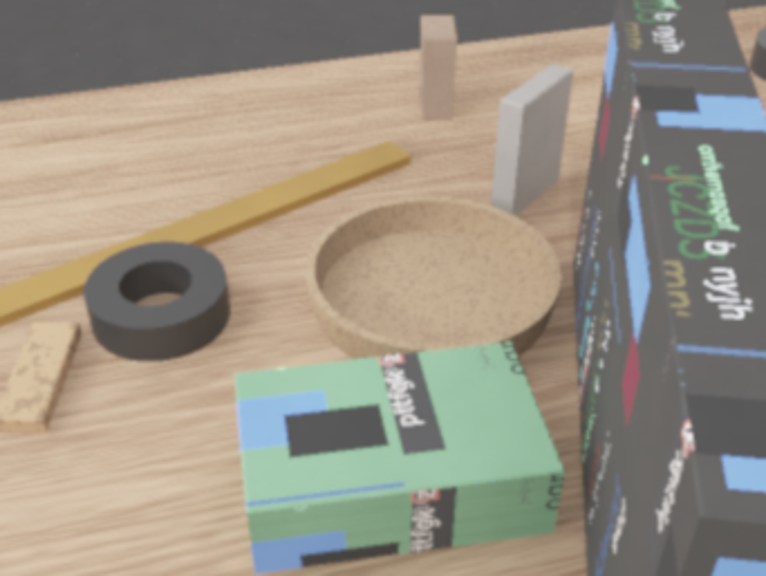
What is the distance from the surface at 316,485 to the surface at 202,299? 13.0 centimetres
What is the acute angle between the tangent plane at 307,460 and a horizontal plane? 0 deg
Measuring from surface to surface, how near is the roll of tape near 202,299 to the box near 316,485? 5.5 centimetres
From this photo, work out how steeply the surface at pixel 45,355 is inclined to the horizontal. 0 deg
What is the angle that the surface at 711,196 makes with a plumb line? 90 deg
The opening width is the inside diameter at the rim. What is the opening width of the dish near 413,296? 10.5 centimetres
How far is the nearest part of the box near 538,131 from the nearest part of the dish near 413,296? 1.8 centimetres
